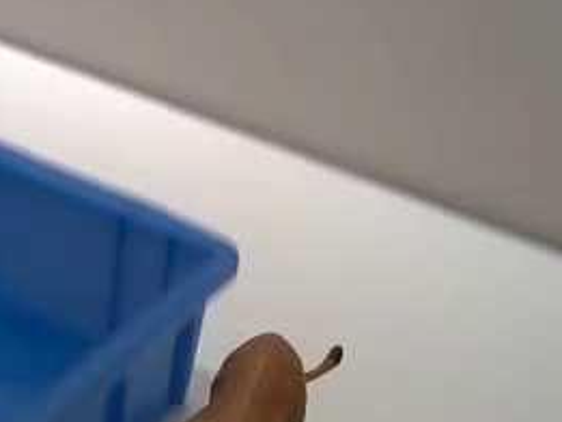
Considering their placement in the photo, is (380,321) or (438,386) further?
(380,321)

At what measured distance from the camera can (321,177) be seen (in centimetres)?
56.3

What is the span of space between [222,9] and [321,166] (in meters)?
0.126

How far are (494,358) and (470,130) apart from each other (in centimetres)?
16.7

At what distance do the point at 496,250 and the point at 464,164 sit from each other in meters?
0.063

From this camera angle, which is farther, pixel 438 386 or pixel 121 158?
pixel 121 158

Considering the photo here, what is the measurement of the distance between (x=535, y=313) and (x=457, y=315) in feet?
0.152

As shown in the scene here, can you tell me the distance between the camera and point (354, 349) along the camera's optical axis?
413 mm

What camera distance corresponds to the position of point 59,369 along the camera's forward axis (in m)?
0.350

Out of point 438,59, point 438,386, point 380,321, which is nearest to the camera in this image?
point 438,386

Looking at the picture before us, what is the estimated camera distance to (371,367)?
404 mm

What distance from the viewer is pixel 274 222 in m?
0.503

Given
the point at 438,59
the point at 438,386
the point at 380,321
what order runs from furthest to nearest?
1. the point at 438,59
2. the point at 380,321
3. the point at 438,386

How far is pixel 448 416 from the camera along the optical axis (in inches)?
15.11

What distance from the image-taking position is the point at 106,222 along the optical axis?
13.56 inches

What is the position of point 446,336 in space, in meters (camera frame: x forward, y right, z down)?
(0.438, 0.083, 0.064)

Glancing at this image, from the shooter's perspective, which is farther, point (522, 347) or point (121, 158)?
point (121, 158)

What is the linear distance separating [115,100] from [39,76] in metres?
0.063

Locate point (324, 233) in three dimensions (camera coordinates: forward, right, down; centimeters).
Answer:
(50.4, 2.4, 1.4)

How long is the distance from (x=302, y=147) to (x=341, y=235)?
113 millimetres

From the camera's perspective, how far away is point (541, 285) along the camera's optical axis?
0.500 metres

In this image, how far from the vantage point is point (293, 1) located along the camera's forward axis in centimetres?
56.3

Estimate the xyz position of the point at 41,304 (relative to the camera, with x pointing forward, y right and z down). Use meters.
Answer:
(0.376, -0.109, 0.043)
